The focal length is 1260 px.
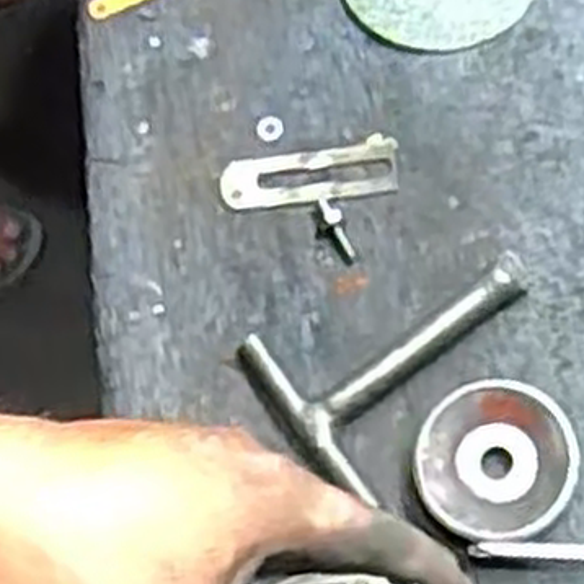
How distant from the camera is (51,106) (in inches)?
62.27

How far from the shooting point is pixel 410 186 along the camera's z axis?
598mm

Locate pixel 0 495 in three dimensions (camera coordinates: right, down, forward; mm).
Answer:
(-81, 56, 359)

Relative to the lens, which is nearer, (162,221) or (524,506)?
(524,506)

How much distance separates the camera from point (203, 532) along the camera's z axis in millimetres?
371

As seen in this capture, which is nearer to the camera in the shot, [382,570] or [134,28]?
[382,570]

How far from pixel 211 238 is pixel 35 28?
1.05 metres

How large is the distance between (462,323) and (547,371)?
0.04 metres

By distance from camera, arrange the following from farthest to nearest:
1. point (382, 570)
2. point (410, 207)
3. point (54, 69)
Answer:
point (54, 69), point (410, 207), point (382, 570)

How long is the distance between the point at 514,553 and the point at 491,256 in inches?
5.49

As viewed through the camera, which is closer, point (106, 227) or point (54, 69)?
point (106, 227)

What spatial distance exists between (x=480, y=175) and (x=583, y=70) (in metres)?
0.07

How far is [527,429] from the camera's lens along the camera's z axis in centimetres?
53.6

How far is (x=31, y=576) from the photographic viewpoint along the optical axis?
35.6cm

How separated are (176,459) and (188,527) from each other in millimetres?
23

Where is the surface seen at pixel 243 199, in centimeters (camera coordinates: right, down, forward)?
(-2.3, -4.4, 60.9)

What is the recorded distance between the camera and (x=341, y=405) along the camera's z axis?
0.55 metres

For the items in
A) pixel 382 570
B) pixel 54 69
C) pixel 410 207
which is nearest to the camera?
pixel 382 570

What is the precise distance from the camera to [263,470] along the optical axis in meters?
0.39

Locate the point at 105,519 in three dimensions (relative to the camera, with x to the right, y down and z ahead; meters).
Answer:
(-0.053, 0.065, 0.366)

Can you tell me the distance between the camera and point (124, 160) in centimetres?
61.8

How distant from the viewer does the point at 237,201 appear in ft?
2.00

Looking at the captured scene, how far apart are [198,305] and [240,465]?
20.9 centimetres
